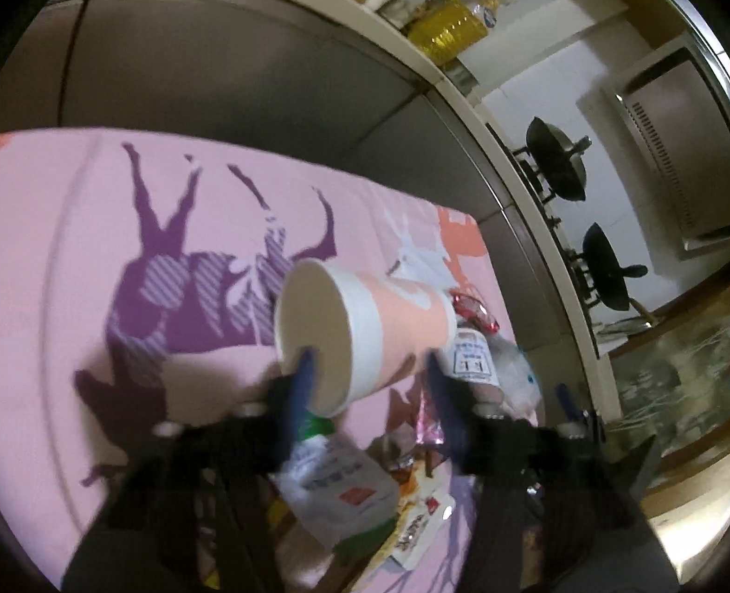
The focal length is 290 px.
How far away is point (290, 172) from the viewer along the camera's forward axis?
0.217 m

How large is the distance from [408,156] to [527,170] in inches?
15.95

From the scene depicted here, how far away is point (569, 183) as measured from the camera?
2.102 ft

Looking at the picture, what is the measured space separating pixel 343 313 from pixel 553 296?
0.716m

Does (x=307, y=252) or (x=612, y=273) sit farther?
(x=612, y=273)

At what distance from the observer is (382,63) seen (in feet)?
1.468

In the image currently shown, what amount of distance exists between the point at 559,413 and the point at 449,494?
75.6cm

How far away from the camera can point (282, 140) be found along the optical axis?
551 mm

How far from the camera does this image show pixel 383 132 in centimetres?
71.5

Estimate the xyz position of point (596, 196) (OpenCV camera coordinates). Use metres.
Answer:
(0.951, -0.405, 0.840)

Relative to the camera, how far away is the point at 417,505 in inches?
6.64

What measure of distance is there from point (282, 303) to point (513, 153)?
954 millimetres

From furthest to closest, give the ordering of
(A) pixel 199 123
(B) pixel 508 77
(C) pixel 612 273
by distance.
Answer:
1. (B) pixel 508 77
2. (C) pixel 612 273
3. (A) pixel 199 123

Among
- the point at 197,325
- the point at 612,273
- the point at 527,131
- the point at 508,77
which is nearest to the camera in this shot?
the point at 197,325

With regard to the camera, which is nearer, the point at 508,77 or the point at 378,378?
the point at 378,378

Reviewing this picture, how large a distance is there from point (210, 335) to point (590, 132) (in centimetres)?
135.2

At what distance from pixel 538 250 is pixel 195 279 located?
71.6 centimetres

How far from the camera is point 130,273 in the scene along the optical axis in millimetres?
109

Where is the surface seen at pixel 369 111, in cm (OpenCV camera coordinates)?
(0.9, -46.4, 61.5)

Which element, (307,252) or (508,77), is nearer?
(307,252)

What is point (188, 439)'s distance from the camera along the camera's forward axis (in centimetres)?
6.2

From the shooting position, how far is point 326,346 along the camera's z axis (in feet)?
0.381

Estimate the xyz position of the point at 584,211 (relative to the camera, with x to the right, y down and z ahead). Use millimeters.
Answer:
(908, -347, 895)
